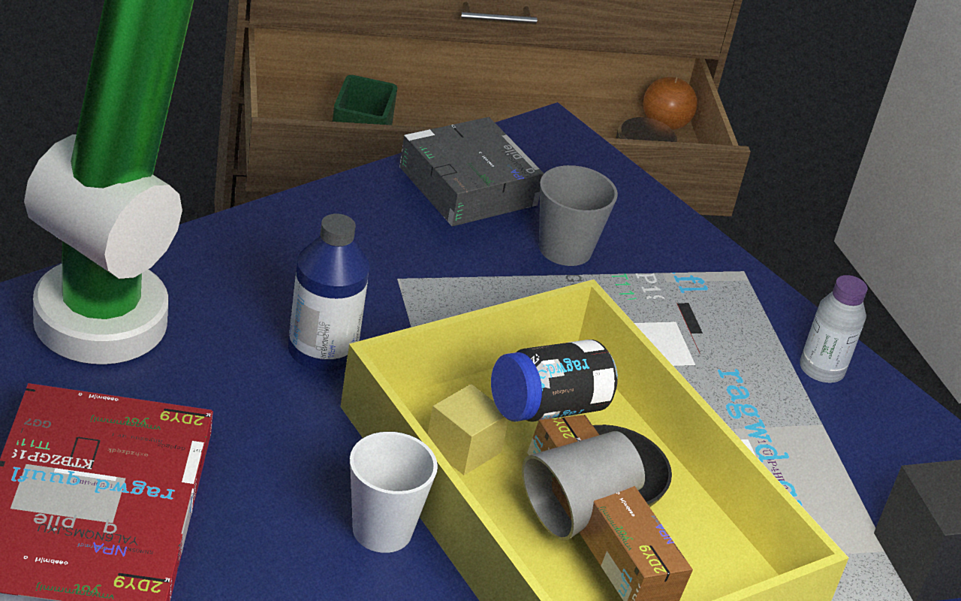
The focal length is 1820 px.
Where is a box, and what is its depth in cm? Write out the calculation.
Pixel: (471, 170)
Edge pixels: (415, 183), (527, 156)
Apparent size = sqrt((527 - 415)**2 + (183 - 156)**2) = 115 px
Physical size ~ 12.1 cm
Distance = focal length * physical size / apparent size = 1820 * 12.1 / 115 = 191.5 cm
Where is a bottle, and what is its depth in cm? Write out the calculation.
Pixel: (328, 297)
Edge pixels: (294, 288), (364, 296)
Apparent size = sqrt((364 - 294)**2 + (296 - 288)**2) = 70 px
Physical size ~ 6.3 cm
Distance = focal length * physical size / apparent size = 1820 * 6.3 / 70 = 163.8 cm
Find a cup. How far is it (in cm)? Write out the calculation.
Pixel: (573, 212)
Edge pixels: (547, 258), (588, 168)
Apparent size = sqrt((588 - 547)**2 + (258 - 168)**2) = 99 px
Physical size ~ 10.1 cm
Distance = focal length * physical size / apparent size = 1820 * 10.1 / 99 = 185.7 cm
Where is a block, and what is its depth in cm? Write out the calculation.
Pixel: (468, 429)
Edge pixels: (445, 398), (490, 458)
Apparent size = sqrt((490 - 445)**2 + (458 - 398)**2) = 75 px
Physical size ~ 6.7 cm
Distance = focal length * physical size / apparent size = 1820 * 6.7 / 75 = 162.6 cm
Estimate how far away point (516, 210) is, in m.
1.906
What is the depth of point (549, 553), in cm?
152.8
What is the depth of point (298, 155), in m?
2.347
